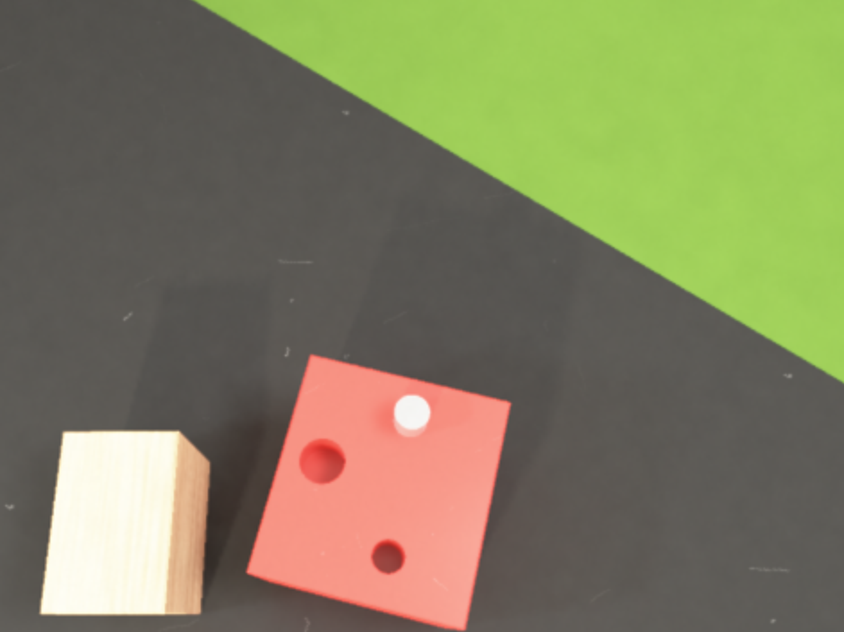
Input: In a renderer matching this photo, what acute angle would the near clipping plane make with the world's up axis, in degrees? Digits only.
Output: 67
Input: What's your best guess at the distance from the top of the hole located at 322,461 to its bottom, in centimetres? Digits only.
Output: 1.8
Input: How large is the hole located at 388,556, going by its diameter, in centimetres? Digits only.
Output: 1.3
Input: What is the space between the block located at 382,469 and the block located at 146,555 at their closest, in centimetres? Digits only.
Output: 3.1
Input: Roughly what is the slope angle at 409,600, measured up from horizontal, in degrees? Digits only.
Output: 0
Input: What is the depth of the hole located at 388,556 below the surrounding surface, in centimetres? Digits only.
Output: 2.3
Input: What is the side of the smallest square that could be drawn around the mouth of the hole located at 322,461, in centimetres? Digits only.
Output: 1.8
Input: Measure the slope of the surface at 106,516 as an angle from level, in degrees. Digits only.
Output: 0
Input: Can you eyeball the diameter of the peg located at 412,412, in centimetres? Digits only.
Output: 1.3
